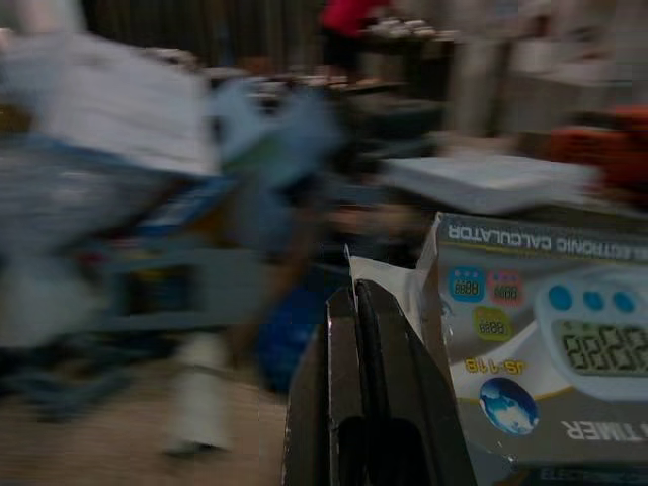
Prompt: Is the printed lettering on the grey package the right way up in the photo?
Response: No, it is upside down.

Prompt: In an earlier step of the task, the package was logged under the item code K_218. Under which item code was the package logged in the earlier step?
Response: Item code K_218.

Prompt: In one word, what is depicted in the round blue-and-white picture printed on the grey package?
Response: Globe

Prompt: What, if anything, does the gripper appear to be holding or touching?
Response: The gripper appears to be next to or touching a grey printed box.

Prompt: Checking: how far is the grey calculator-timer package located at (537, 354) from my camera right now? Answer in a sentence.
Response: By my estimate, the grey calculator-timer package located at (537, 354) is 0.11 meters from the camera.

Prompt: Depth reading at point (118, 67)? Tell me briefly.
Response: The distance from the camera to point (118, 67) is 0.29 meters.

